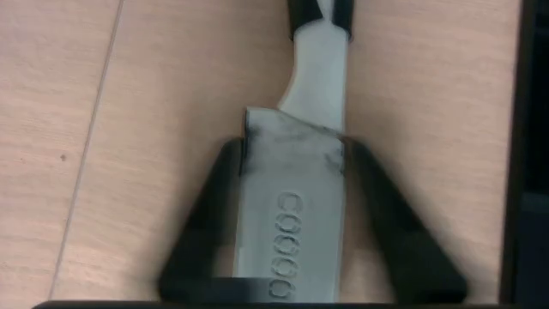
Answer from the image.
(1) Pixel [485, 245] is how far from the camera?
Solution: 14 cm
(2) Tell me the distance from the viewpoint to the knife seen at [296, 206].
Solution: 12 cm
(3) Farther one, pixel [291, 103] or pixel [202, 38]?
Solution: Pixel [202, 38]
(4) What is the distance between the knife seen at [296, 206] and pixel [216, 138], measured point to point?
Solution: 6 cm
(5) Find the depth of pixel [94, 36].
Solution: 16 cm
